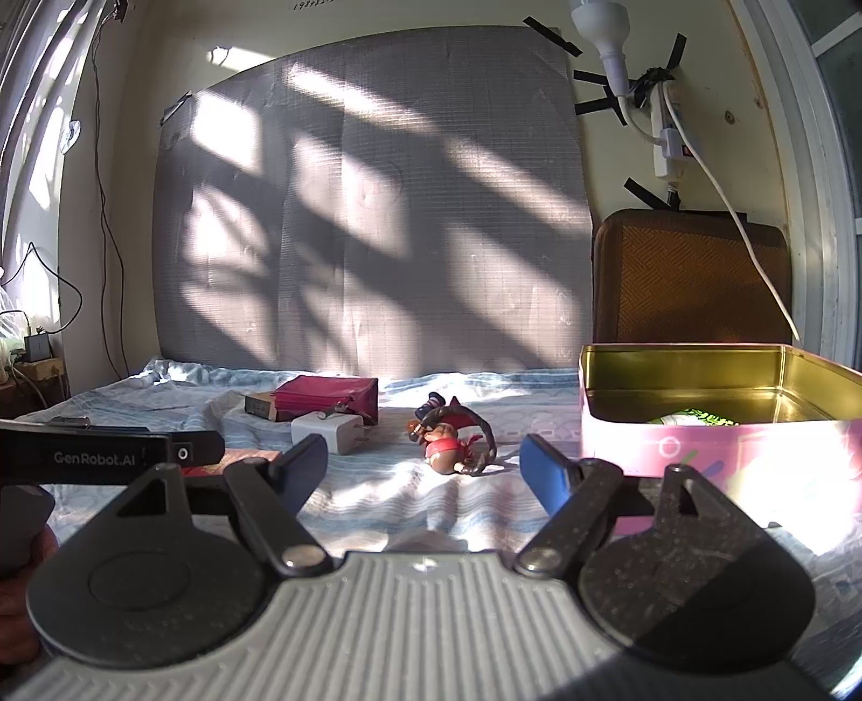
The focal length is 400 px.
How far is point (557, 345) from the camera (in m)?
0.54
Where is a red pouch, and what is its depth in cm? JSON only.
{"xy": [306, 392], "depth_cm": 40.8}
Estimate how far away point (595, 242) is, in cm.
50.1
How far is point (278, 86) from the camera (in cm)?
54.5
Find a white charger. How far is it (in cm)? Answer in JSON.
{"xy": [342, 432], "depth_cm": 35.1}
